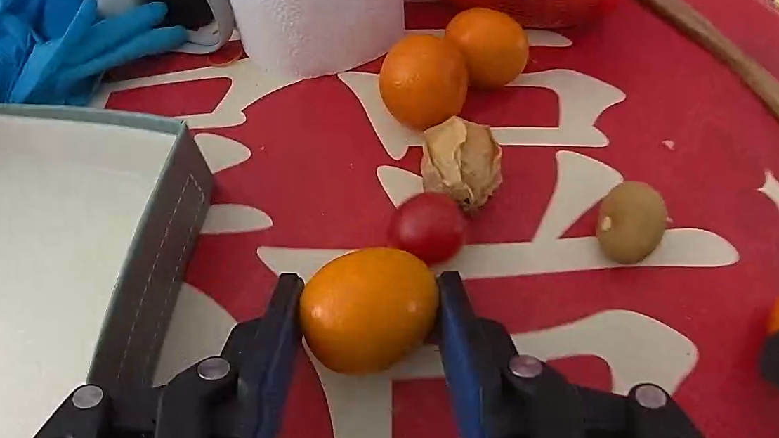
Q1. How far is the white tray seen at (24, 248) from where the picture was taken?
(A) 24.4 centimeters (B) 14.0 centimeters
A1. B

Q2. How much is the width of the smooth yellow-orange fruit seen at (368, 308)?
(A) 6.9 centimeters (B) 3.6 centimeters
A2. B

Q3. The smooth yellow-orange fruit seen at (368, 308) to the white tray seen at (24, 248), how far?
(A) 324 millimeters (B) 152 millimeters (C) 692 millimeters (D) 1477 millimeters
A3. B

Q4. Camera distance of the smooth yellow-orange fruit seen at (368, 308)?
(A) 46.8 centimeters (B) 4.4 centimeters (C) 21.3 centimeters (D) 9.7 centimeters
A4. D

